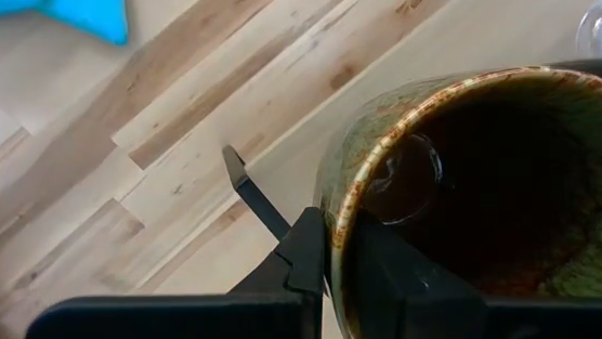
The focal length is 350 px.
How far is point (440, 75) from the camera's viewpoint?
1.384 ft

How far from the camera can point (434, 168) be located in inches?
7.26

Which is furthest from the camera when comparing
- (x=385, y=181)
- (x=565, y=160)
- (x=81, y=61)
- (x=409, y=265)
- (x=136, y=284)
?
(x=136, y=284)

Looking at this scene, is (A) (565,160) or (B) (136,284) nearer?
(A) (565,160)

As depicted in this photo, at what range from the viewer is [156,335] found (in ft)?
0.12

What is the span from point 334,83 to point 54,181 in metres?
0.30

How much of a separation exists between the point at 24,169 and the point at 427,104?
1.271 ft

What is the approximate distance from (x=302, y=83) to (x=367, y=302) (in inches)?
13.14

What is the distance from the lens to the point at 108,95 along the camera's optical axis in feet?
1.12

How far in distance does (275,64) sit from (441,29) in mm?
207

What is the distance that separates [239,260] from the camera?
0.40 m

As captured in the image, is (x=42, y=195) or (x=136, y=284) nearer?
(x=42, y=195)

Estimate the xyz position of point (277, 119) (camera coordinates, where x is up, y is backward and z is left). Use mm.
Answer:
(55, -385, 25)

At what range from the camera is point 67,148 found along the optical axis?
13.43 inches

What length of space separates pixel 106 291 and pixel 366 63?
0.38 meters

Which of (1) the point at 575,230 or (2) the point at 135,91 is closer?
(1) the point at 575,230

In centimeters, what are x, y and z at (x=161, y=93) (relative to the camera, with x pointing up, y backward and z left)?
(7.6, -35.2, 13.9)

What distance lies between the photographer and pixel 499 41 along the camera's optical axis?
0.43 m

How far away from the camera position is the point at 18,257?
0.35m

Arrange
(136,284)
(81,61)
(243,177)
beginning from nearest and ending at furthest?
(243,177)
(81,61)
(136,284)

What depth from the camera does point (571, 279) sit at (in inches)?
4.52

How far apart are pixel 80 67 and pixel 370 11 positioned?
30.2cm

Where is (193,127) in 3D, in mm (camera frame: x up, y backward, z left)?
(44, -365, 111)
